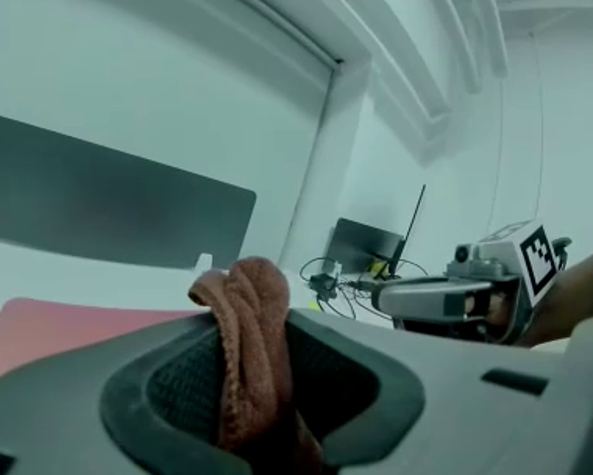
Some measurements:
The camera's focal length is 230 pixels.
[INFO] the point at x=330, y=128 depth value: 106.5 centimeters
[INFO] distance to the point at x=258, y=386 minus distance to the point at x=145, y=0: -33.1 centimeters
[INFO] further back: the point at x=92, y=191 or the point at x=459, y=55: the point at x=459, y=55
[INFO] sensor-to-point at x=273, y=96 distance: 86.6 centimeters
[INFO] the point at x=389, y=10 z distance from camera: 77.8 centimeters
